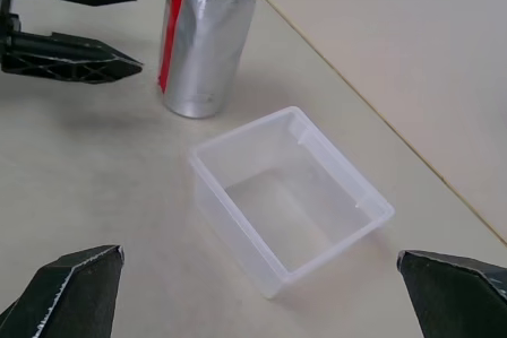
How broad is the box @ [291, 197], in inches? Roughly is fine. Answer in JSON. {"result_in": 3}
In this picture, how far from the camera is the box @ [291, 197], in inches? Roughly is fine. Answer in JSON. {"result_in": 11}
